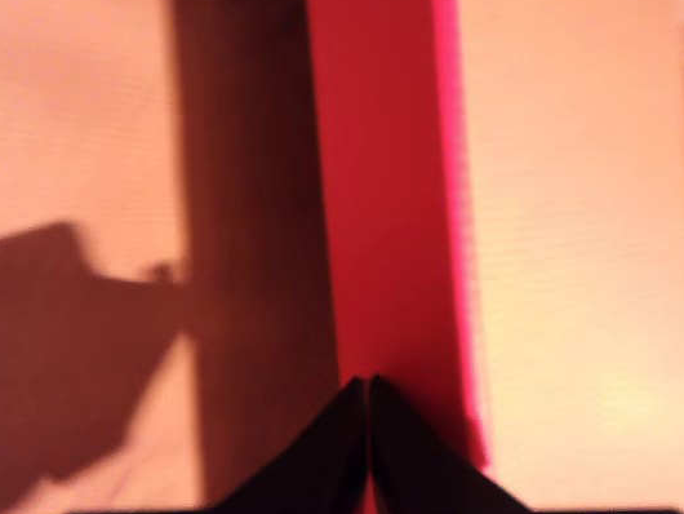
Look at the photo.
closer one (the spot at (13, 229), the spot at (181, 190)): the spot at (13, 229)
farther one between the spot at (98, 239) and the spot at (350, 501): the spot at (98, 239)
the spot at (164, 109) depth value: 8 in
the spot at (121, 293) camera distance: 8 in
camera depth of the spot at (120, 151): 8 in
